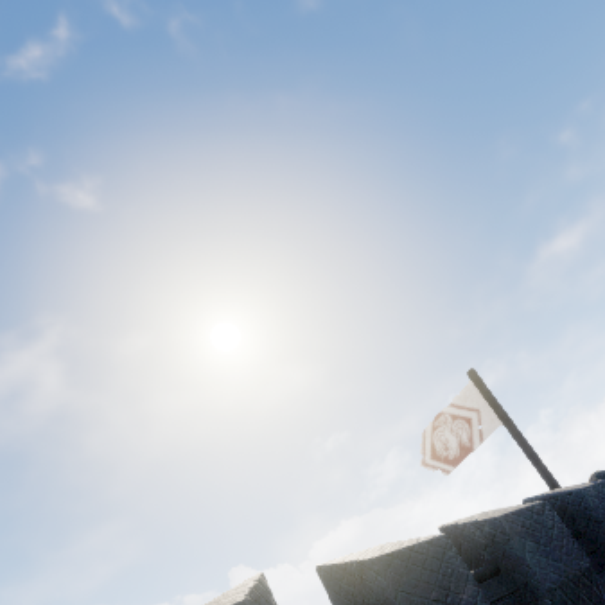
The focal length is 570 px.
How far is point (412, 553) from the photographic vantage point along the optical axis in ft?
22.0

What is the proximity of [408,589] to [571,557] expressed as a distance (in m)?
3.32

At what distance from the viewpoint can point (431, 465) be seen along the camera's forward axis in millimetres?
14837

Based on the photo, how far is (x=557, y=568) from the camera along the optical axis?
7.56m

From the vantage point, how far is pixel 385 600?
6.26 meters

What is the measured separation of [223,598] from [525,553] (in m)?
4.36

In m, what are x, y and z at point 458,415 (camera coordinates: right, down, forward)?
(4.12, 3.13, 14.34)

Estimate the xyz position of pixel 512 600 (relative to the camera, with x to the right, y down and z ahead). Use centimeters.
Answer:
(303, 438, 742)

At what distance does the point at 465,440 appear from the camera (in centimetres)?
1407

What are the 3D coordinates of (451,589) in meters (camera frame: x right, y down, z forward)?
(1.86, 3.65, 6.51)

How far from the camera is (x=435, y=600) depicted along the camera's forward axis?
6.29 meters

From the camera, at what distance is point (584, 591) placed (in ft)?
24.9

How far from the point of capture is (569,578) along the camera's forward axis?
754 centimetres

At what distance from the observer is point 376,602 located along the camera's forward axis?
20.9 feet

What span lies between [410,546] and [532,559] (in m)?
2.15

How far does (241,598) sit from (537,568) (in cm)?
449
